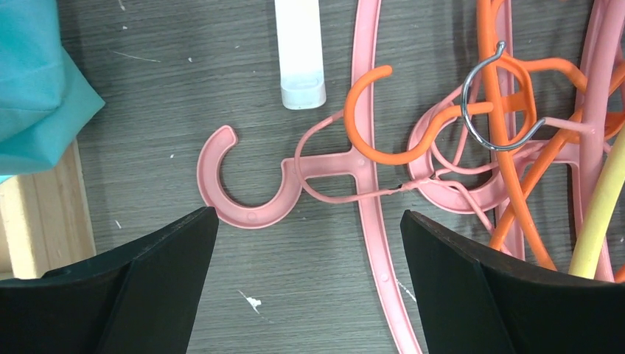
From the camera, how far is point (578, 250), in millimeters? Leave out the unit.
170

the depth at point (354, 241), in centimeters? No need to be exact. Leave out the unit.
24

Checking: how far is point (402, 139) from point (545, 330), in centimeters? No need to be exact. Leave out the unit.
18

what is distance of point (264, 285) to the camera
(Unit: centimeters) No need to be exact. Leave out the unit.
24

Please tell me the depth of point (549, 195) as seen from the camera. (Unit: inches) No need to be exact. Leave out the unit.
9

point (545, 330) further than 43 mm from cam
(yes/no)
yes

